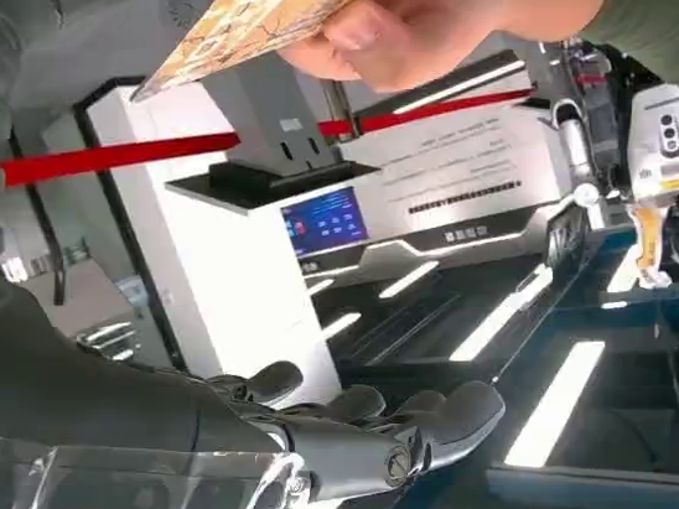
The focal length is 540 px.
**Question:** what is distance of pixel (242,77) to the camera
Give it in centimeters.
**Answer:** about 140.0 centimeters

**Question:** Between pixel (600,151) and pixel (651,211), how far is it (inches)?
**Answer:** about 12.9 inches

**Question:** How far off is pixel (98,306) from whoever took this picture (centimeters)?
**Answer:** about 156.6 centimeters

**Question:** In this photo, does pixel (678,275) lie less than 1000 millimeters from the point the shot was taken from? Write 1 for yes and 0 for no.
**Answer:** 0

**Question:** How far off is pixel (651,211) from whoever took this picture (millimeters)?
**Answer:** about 1948 millimeters

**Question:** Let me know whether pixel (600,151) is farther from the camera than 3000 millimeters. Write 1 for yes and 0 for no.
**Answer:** 0

